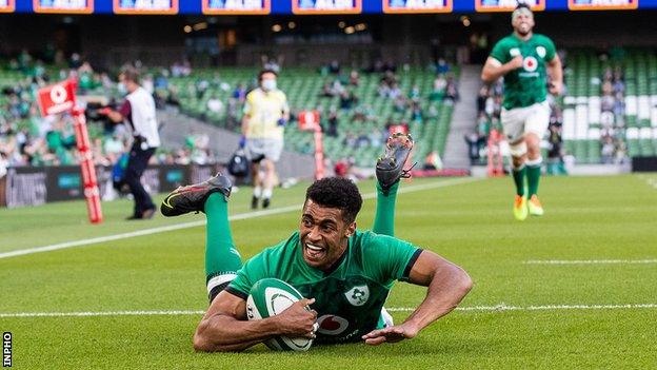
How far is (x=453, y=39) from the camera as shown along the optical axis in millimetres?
66000

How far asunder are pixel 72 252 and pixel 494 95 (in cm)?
4453

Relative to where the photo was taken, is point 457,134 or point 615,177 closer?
point 615,177

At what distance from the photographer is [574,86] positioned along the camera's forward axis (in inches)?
2351

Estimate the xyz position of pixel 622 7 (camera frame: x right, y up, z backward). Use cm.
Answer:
(1083, 651, -5219)

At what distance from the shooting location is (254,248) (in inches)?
569

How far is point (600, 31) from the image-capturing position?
204 ft

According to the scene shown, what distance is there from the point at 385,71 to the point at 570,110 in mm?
8229

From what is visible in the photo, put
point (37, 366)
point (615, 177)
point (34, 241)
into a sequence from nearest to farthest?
point (37, 366), point (34, 241), point (615, 177)

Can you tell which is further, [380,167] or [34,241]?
[34,241]

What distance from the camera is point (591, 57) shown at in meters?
61.9

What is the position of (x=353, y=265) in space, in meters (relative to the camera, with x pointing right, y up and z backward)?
(0.12, -0.39, -6.87)

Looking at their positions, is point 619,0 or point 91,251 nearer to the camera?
point 91,251

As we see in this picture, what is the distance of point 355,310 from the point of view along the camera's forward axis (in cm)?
704

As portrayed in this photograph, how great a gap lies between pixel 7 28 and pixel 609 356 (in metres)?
55.1

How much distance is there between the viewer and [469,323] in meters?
8.01

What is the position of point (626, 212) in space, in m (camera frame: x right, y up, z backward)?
(4.37, -0.40, -20.77)

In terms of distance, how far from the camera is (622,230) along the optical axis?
54.2 feet

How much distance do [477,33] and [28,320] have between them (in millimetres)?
57016

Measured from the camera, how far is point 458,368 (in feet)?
20.7

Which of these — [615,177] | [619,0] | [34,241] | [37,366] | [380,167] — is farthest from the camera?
[619,0]

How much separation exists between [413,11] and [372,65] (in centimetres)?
1002

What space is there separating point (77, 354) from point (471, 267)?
540 centimetres
